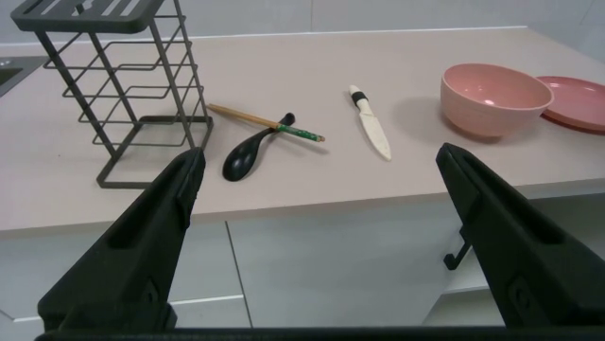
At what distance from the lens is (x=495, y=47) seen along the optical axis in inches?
29.83

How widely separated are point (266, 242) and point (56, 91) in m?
0.504

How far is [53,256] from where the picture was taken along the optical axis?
401 mm

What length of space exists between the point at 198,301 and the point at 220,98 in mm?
353

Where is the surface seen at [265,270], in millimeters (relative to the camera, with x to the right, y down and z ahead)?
(-53, 145, 472)

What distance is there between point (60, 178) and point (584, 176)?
683 mm

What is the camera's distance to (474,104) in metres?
0.414

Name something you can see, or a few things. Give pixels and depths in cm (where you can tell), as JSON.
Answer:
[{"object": "dark wire rack", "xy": [124, 95]}, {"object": "white knife", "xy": [371, 120], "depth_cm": 48.5}, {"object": "black spoon", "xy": [251, 155], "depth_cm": 40.2}]

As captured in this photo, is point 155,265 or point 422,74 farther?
point 422,74

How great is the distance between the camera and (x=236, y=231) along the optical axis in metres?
0.399

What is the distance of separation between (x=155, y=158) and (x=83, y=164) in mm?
98

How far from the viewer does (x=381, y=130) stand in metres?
0.467

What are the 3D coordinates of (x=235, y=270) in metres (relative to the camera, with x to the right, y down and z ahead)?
(-0.095, 0.143, 0.464)

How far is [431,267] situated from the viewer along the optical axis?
537mm

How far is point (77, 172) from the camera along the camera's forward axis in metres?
0.413

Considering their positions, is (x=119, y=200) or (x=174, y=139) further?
(x=174, y=139)

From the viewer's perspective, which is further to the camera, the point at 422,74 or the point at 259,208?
the point at 422,74

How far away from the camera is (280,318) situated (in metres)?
0.608
